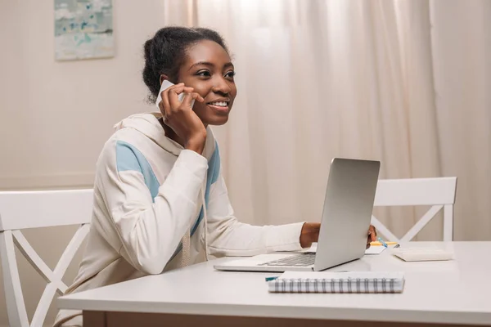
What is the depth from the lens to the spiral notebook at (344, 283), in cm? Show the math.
Edge pixels: (267, 281), (404, 281)
True size parallel to the image plane ≈ 17.2 cm
Apparent size = 404 − 267 = 137 px
Focal length ≈ 620 px
Depth = focal length × true size ÷ apparent size = 620 × 17.2 ÷ 137 = 77.8 cm
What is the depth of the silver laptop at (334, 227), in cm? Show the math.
Edge pixels: (253, 271), (377, 160)
True size parallel to the image plane ≈ 28.6 cm
Apparent size = √((377 − 253)² + (271 − 160)²) = 166 px
Depth = focal length × true size ÷ apparent size = 620 × 28.6 ÷ 166 = 106.8 cm
